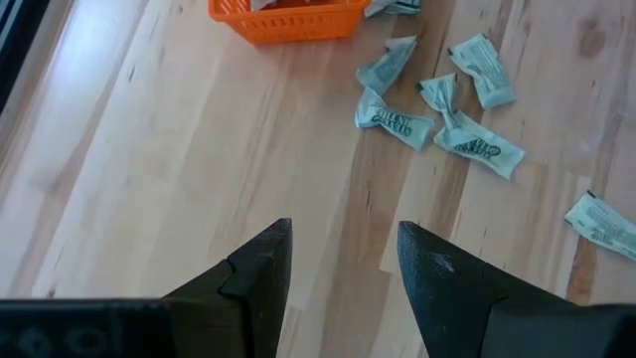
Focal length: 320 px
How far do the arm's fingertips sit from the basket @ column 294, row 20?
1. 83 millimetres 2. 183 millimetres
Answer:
2.
